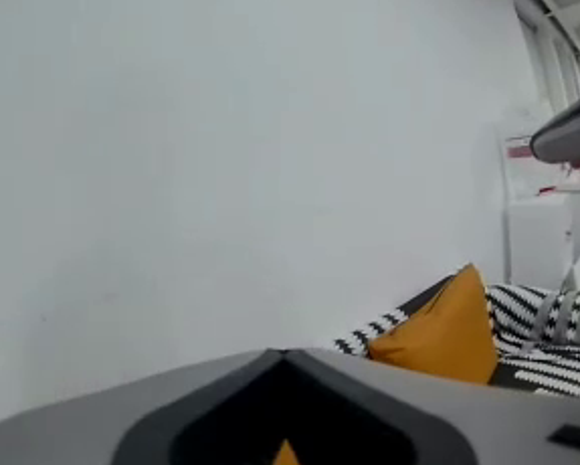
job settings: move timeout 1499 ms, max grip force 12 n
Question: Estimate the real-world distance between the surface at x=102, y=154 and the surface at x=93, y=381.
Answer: 45.4cm

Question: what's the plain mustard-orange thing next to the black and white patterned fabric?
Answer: it's a cushion.

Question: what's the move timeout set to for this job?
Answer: 1499 ms

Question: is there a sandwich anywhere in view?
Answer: no, there's no sandwich in view.

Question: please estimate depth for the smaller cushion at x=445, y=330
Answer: 73.1cm

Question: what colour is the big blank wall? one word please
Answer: white

